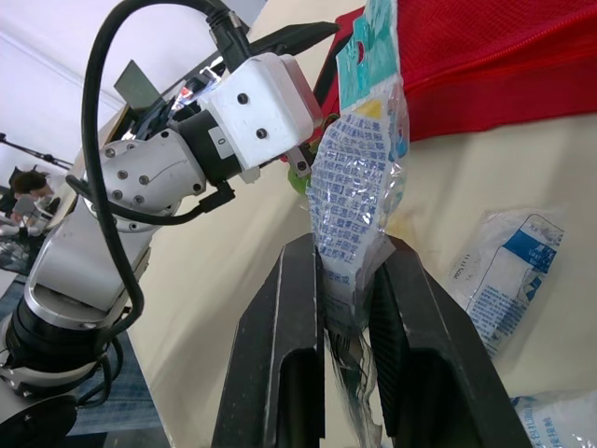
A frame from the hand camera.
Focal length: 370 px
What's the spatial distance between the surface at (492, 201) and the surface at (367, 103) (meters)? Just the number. 0.137
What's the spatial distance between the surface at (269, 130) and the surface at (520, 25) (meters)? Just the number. 0.152
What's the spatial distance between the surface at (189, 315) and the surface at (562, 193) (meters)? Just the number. 0.308
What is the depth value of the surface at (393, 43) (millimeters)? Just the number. 76
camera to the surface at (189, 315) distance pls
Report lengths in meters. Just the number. 0.348
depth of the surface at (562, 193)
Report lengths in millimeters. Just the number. 162
